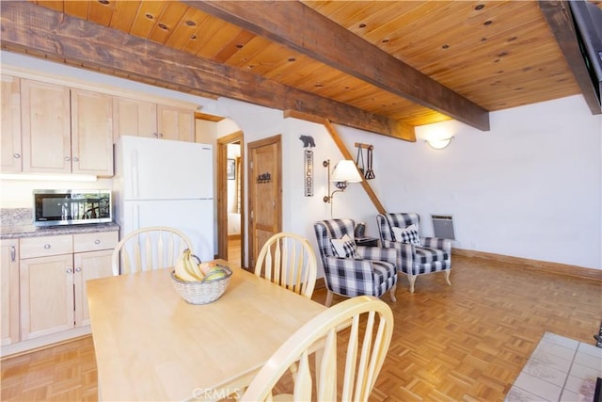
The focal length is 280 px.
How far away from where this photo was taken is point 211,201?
2.78 meters

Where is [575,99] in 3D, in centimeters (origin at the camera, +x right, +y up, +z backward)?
(356, 132, -358)

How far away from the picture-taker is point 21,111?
7.23 feet

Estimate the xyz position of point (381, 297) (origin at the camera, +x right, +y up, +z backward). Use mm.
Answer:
(896, -1068, -3078)

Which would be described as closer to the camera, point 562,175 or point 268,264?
point 268,264

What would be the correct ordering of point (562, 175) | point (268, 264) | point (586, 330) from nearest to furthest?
point (268, 264)
point (586, 330)
point (562, 175)

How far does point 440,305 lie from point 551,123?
3061 mm

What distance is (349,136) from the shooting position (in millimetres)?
4340

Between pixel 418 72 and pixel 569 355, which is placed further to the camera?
pixel 418 72

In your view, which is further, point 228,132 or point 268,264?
point 228,132

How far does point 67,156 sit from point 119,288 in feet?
5.82

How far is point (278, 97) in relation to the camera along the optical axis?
9.16 feet

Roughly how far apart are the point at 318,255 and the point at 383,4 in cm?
274

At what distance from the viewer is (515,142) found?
4.09m

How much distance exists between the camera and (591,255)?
3.57 m

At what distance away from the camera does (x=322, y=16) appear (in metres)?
1.78

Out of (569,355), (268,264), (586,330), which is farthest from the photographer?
(586,330)

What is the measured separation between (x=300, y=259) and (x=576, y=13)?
198cm

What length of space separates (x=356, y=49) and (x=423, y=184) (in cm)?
365

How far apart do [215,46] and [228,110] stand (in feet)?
5.78

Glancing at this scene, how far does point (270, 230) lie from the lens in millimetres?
3566

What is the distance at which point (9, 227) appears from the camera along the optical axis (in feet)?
7.57

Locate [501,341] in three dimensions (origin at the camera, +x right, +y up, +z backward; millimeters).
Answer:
(1592, -1111, -2191)
